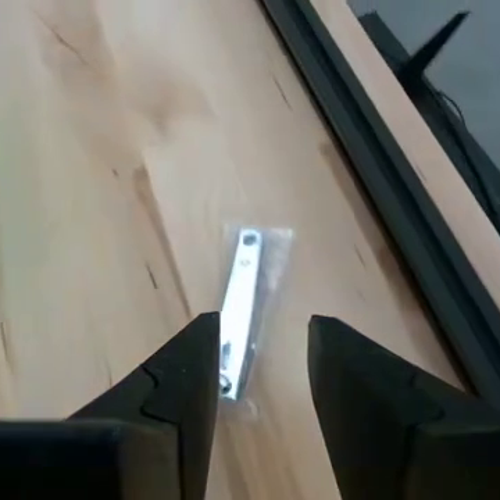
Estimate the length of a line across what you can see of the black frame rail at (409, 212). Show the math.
True size ≈ 2.3 cm
Opposite edges: (383, 228), (431, 200)
Apparent size = √((431 - 383)² + (228 - 200)²) = 56 px
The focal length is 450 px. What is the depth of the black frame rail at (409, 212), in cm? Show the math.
Distance = focal length · true size / apparent size = 450 · 2.3 / 56 = 18.5 cm
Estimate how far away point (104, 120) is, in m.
0.26
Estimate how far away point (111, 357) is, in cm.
21.0
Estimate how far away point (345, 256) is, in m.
0.21
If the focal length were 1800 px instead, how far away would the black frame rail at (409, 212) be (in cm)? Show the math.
Distance = focal length · true size / apparent size = 1800 · 2.3 / 56 = 73.9 cm
